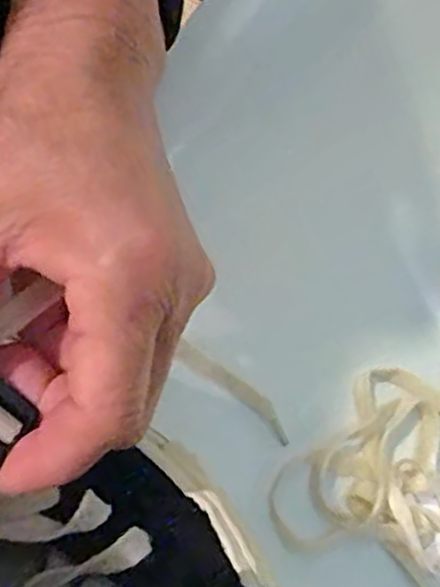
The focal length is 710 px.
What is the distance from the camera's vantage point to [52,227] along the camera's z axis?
0.556 ft

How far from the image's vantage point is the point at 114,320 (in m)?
0.164

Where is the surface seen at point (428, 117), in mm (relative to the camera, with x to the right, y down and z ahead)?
(109, -92, 374)

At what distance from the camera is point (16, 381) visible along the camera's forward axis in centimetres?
19.4

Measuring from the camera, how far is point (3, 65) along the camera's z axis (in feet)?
0.612

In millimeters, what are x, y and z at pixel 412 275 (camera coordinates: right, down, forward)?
(106, -10, 391)

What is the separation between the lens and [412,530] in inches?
13.29

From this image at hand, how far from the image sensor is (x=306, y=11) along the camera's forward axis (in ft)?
1.187

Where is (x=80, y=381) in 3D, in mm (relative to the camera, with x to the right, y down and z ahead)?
(-33, 21, 167)

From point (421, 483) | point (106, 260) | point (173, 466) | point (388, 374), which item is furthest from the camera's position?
point (388, 374)

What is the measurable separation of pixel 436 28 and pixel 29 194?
299 mm

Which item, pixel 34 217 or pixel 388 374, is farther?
pixel 388 374

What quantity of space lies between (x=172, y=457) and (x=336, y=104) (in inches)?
8.79

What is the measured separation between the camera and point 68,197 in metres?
0.169

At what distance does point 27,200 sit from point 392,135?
9.85 inches

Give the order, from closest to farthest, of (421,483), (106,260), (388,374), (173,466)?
1. (106,260)
2. (173,466)
3. (421,483)
4. (388,374)

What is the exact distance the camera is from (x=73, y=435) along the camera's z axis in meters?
0.169

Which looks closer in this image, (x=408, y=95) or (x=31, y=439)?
(x=31, y=439)

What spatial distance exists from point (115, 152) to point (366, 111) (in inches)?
8.96

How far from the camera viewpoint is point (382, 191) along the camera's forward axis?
386 millimetres

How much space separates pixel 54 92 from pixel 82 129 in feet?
0.046
